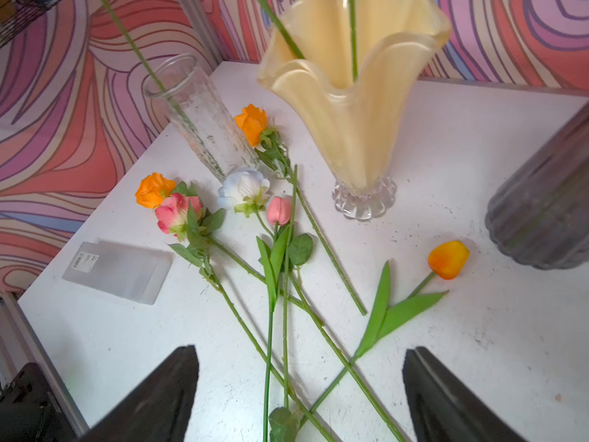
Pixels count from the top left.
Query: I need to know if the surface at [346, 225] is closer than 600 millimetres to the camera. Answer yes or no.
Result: yes
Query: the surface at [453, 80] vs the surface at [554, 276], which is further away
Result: surface at [453, 80]
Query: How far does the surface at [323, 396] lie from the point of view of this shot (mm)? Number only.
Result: 277
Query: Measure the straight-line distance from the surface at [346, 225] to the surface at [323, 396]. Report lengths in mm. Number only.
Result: 203
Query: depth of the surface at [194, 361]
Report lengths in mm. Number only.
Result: 97
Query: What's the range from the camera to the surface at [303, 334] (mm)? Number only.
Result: 317
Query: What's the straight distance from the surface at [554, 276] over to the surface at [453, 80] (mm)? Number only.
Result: 348
